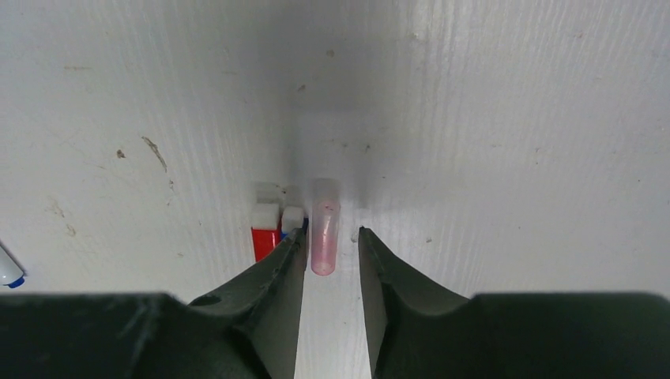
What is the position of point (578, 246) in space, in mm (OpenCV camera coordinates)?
(118, 26, 165)

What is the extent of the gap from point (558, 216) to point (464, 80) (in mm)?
82

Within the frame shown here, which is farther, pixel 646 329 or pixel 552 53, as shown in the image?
pixel 552 53

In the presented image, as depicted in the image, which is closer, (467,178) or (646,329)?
(646,329)

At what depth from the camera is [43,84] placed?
0.132 m

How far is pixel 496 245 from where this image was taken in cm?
16.7

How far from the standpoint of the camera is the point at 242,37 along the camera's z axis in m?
0.119

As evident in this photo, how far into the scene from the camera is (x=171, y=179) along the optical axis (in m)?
0.154

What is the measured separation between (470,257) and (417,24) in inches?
4.48

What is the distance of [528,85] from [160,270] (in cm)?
19.6

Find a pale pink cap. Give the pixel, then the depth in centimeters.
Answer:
(324, 225), 15.6 centimeters

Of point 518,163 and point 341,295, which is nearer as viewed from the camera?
point 518,163

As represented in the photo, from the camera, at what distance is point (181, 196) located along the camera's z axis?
15.9cm

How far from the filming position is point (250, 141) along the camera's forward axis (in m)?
0.142

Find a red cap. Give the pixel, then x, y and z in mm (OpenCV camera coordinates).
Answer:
(266, 234), at (-31, 19, 155)

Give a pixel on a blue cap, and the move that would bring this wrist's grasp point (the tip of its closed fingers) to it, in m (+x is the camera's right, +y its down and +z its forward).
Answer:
[292, 218], offset (-0.018, -0.006, 0.005)

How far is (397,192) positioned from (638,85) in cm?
9.5

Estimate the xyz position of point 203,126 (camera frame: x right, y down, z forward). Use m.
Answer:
(-0.054, -0.027, 0.139)

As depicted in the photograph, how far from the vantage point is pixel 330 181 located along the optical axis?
151 mm

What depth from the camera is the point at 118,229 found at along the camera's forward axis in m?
0.172
